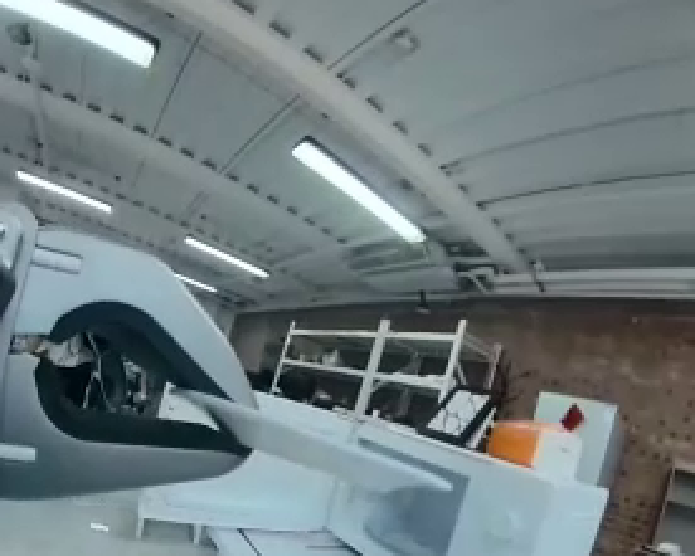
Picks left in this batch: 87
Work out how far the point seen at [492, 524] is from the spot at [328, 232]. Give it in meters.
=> 3.82 m
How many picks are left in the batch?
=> There are 87 picks left in the batch.
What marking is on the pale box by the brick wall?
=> a red diamond shape
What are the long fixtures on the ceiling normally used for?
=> They're used to light up the room.
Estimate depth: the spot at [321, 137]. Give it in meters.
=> 2.78 m
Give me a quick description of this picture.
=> A tilted view of a workshop-like room with a ribbed ceiling, strip lights, white shelving against a brick wall, and a grey and black gripper at the left.
